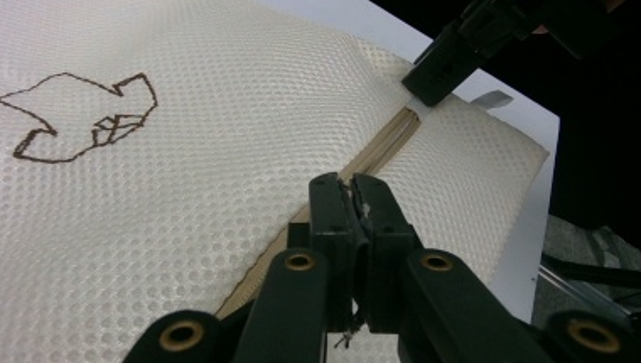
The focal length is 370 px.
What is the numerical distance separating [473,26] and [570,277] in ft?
3.554

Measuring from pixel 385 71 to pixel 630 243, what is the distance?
122.0 centimetres

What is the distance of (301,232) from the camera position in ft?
0.312

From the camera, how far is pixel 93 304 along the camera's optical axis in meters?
0.131

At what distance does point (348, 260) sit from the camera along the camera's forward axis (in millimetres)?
81

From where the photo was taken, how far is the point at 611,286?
3.434ft

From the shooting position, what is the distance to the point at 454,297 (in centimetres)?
6.1

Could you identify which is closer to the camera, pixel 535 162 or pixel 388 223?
pixel 388 223

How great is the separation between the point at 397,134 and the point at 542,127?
7.30 inches

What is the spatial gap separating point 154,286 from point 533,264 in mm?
226

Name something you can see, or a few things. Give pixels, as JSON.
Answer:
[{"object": "brown outline drawing", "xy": [76, 117]}]

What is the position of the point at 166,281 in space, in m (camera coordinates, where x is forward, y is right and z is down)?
(0.133, -0.057, 0.036)

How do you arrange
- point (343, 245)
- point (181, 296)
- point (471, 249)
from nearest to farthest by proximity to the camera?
1. point (343, 245)
2. point (181, 296)
3. point (471, 249)

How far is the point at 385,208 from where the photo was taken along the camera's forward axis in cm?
8.9

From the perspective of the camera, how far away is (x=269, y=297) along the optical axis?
6.3 cm

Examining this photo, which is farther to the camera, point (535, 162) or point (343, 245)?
point (535, 162)

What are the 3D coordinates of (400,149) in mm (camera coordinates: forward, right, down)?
(202, 44, -18)

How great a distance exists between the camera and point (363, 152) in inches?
7.40
